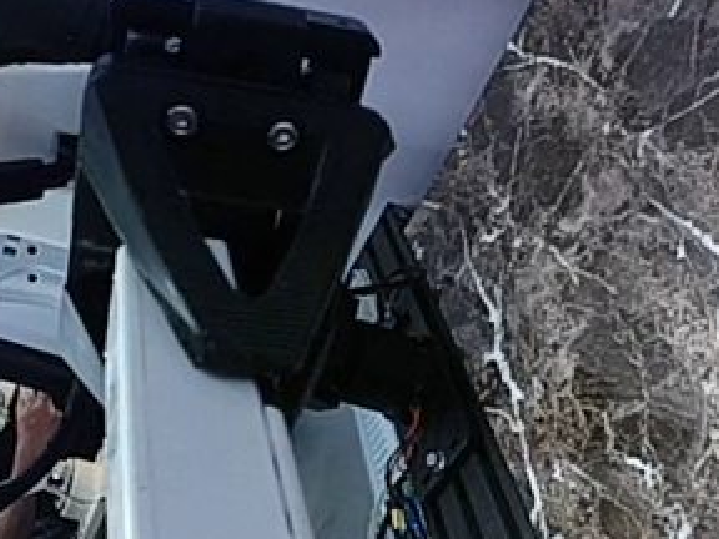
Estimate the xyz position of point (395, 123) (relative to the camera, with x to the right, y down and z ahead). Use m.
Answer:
(0.033, -0.130, 0.757)

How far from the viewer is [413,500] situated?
1.962 ft

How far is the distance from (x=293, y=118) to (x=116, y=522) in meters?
0.098

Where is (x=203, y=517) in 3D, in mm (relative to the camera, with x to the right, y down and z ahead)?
(-20, 32, 105)

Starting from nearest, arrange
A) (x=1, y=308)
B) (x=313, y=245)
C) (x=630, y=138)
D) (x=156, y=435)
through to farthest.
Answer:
(x=156, y=435)
(x=313, y=245)
(x=630, y=138)
(x=1, y=308)

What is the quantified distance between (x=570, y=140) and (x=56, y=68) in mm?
432

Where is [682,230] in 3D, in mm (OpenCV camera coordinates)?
(177, -21, 447)

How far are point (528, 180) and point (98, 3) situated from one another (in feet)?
1.351

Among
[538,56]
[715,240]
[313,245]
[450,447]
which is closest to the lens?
[313,245]

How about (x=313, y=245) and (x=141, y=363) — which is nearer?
(x=141, y=363)

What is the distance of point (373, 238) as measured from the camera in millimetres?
812

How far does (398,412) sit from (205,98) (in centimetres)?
48.0

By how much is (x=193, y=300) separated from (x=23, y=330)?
0.733m

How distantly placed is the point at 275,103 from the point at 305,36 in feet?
0.087

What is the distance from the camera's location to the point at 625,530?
1.356 ft

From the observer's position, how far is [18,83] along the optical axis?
7.67 inches

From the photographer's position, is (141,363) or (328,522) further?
(328,522)

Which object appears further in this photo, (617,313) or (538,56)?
(538,56)

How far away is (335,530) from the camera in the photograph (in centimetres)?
68.8

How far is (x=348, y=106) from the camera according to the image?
0.189m

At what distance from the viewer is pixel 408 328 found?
678mm

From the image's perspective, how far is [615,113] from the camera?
1.753ft

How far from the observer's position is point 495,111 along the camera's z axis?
0.678 metres
